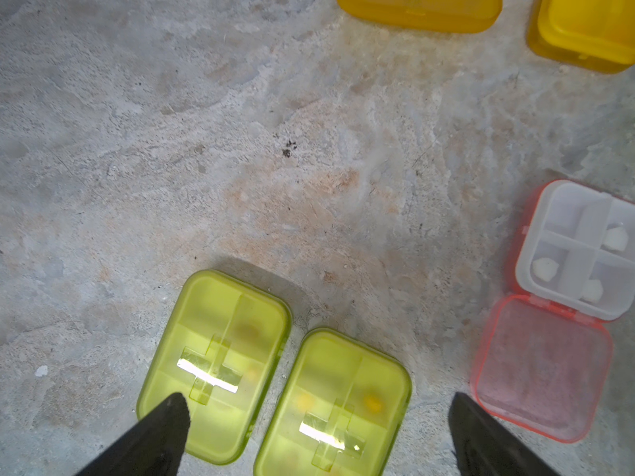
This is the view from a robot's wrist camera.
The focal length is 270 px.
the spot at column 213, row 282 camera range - 16.1 centimeters.
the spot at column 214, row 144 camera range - 18.9 centimeters.
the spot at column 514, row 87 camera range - 19.1 centimeters.
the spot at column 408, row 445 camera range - 16.9 centimeters.
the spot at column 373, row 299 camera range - 17.8 centimeters.
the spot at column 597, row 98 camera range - 18.9 centimeters.
